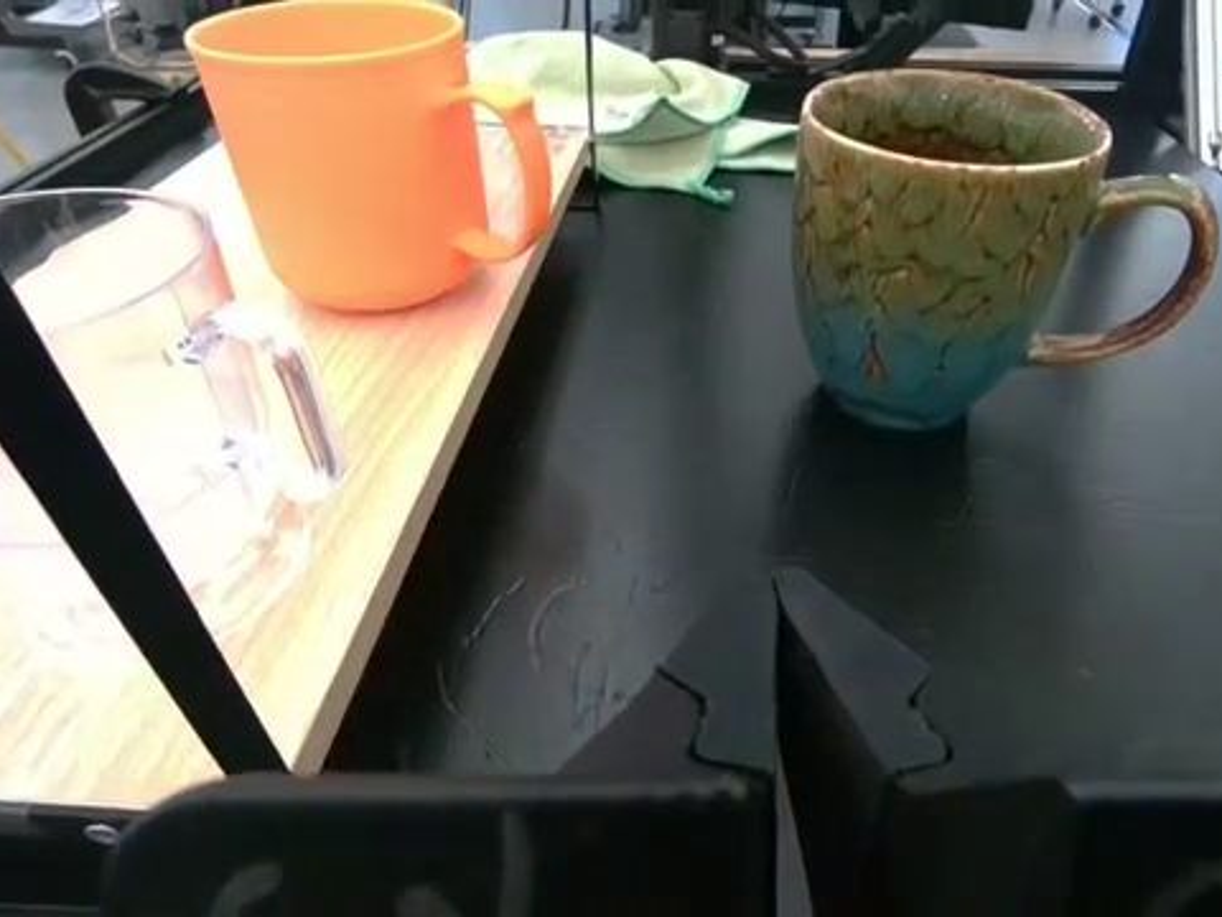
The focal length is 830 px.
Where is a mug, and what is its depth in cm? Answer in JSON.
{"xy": [958, 243], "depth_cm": 25.7}
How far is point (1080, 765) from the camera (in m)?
0.215
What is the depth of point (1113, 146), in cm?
56.5
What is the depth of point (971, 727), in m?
0.064
